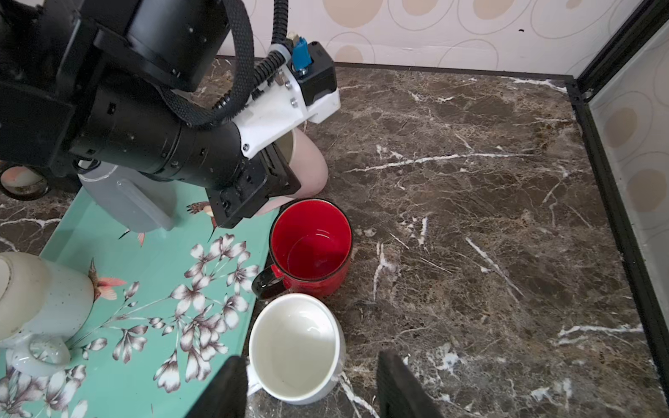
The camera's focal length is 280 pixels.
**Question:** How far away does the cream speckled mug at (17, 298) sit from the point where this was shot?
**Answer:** 0.25 metres.

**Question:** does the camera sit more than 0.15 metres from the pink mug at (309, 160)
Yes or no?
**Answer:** Yes.

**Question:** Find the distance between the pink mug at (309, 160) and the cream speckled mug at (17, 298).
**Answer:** 0.33 metres.

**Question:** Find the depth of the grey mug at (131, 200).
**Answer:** 0.32 metres.

